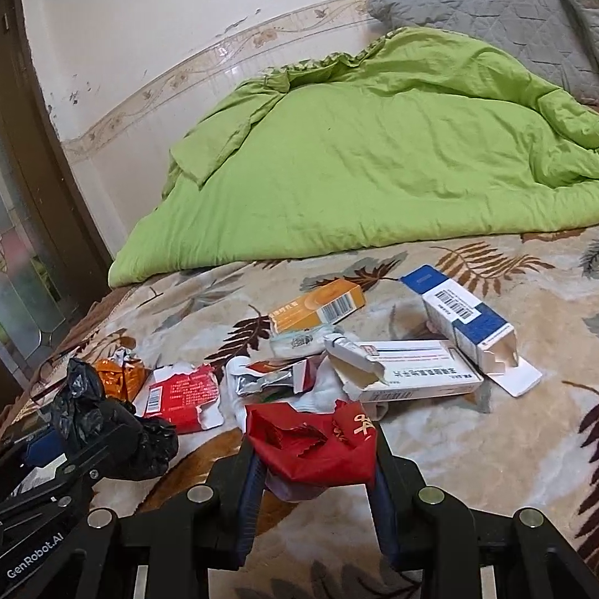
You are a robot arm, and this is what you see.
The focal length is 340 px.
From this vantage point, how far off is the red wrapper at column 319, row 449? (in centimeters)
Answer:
10.1cm
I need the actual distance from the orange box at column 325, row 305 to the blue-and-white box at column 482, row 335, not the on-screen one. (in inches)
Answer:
7.0in
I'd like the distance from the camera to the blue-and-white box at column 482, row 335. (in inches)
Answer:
8.8in
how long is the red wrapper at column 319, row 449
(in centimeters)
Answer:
3.8cm
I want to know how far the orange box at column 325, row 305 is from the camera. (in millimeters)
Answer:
358mm
